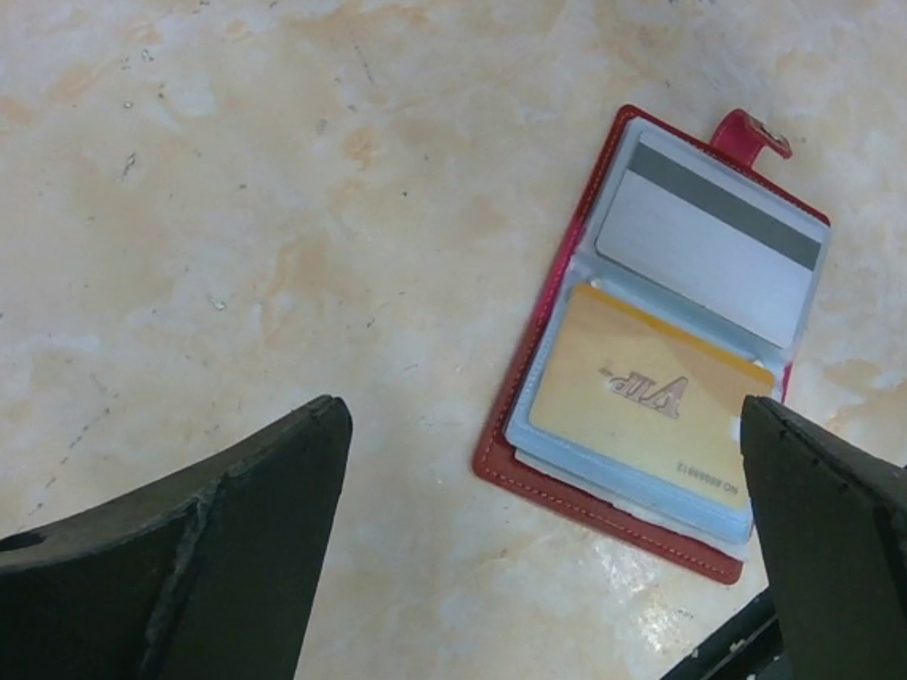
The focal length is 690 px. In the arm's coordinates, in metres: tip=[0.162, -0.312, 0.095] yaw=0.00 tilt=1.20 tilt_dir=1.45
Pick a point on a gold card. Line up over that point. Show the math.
Gold card: at (640, 396)
Where the gripper would land: (466, 459)
Error right in the image ≈ 0.058 m
Error up in the image ≈ 0.022 m
Image right, in the arm's axes = (cos(yaw), sin(yaw)) = (cos(0.00), sin(0.00)) = (1.000, 0.000)
Image up, in the arm's axes = (-sin(yaw), cos(yaw)) = (0.000, 1.000)
Move = error right · image right + error up · image up = 0.058 · (1.000, 0.000) + 0.022 · (0.000, 1.000) = (0.058, 0.022) m
New position = tip + move = (0.162, -0.312) + (0.058, 0.022) = (0.220, -0.290) m
Distance to move = √(0.058² + 0.022²) = 0.062 m
Already lined up (within 0.02 m)? 0.062 ≥ 0.02, so no
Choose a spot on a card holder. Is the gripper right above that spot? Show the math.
Card holder: at (650, 285)
Where the gripper would land: (466, 459)
Error right in the image ≈ 0.062 m
Error up in the image ≈ 0.063 m
Image right, in the arm's axes = (cos(yaw), sin(yaw)) = (cos(0.00), sin(0.00)) = (1.000, 0.000)
Image up, in the arm's axes = (-sin(yaw), cos(yaw)) = (0.000, 1.000)
Move = error right · image right + error up · image up = 0.062 · (1.000, 0.000) + 0.063 · (0.000, 1.000) = (0.062, 0.063) m
New position = tip + move = (0.162, -0.312) + (0.062, 0.063) = (0.224, -0.249) m
Distance to move = √(0.062² + 0.063²) = 0.088 m
Lined up (within 0.02 m)? 0.088 ≥ 0.02, so no
